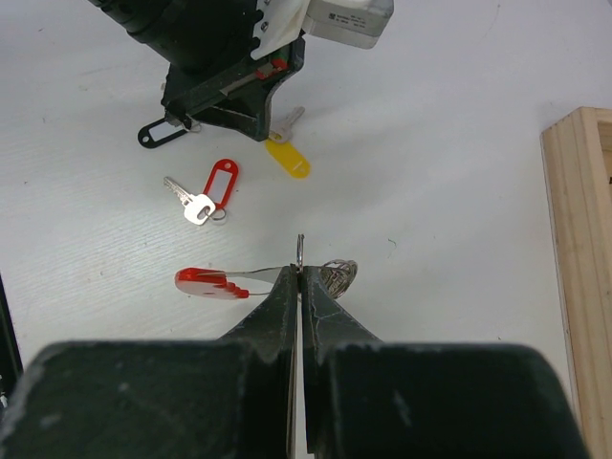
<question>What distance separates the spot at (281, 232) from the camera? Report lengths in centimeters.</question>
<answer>32.2 cm</answer>
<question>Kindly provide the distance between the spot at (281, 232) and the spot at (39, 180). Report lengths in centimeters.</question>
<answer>20.5 cm</answer>
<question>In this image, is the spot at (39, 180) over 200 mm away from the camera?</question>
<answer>yes</answer>
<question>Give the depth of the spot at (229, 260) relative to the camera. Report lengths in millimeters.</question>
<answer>310 mm</answer>
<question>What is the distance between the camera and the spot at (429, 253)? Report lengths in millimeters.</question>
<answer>336 mm</answer>
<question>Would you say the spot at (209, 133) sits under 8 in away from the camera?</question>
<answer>no</answer>
